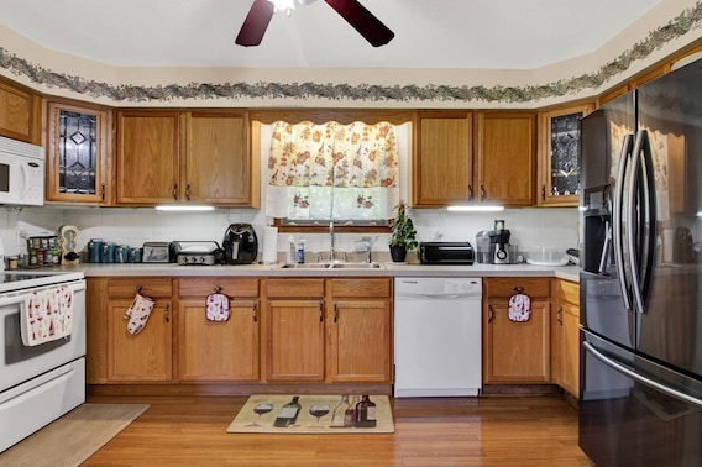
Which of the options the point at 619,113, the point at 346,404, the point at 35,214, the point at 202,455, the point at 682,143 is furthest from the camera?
the point at 35,214

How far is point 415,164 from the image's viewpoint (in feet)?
9.99

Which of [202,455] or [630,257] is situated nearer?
[630,257]

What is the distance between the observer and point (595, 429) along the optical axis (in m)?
1.81

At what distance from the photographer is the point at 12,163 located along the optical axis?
2512 mm

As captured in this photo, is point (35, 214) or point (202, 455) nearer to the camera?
point (202, 455)

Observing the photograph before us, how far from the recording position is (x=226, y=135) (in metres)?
3.04

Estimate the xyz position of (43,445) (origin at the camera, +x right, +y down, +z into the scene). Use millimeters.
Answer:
(-1684, 1164, 2186)

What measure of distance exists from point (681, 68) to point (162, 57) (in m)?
3.04

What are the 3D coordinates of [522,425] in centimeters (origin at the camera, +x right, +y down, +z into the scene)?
(106, 119, 240)

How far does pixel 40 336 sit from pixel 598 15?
12.4 ft

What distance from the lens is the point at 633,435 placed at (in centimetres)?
154

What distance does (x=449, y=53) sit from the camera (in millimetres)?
2763

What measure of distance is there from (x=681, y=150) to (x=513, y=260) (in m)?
2.02

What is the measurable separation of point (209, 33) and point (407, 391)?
2735 mm

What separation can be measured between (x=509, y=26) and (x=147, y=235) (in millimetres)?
3145

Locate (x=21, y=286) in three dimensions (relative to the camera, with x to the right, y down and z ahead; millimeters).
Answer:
(-1826, 291, 2210)

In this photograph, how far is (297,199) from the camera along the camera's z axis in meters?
3.33

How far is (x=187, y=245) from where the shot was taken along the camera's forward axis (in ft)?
10.1

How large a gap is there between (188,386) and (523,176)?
296cm

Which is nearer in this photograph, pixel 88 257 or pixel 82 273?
pixel 82 273

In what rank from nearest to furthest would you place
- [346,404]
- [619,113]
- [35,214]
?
[619,113]
[346,404]
[35,214]

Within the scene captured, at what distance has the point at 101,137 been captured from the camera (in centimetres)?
300
